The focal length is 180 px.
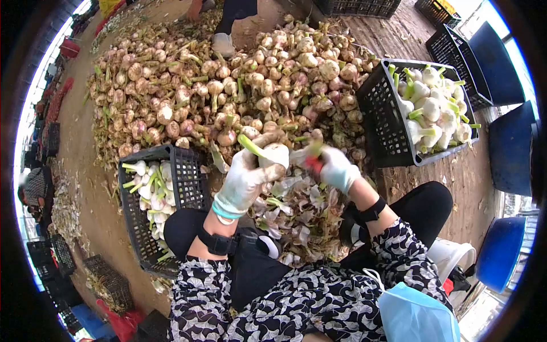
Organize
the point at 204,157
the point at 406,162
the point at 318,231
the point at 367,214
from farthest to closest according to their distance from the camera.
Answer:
the point at 204,157 > the point at 318,231 > the point at 406,162 > the point at 367,214

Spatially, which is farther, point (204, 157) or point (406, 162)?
point (204, 157)

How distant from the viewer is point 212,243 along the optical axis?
25.2cm

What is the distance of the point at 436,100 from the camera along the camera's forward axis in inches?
10.66

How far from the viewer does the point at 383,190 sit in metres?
0.561

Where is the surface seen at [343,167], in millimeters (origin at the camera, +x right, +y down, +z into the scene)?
(128, 6, 320)

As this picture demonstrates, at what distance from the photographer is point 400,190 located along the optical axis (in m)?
0.533

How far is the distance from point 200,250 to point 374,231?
31.8 cm

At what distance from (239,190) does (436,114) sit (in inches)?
18.71

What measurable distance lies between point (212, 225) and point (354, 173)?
274 mm

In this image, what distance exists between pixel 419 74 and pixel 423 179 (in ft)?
1.337

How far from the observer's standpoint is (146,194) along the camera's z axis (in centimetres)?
49.5

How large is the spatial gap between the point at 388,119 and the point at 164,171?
74.5cm

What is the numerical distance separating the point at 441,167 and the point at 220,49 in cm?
104.8

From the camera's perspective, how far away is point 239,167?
261 mm

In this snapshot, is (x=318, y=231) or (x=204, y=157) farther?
(x=204, y=157)

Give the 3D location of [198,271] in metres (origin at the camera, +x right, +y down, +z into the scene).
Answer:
(-0.130, 0.178, 0.232)

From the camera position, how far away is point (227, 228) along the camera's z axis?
0.871ft

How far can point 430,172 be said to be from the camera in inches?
19.96

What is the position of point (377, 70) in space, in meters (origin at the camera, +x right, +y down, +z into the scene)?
(0.284, -0.262, 0.377)

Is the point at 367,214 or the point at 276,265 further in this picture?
the point at 276,265

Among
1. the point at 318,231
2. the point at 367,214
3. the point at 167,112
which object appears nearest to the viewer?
the point at 367,214

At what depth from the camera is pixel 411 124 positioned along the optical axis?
0.333 meters
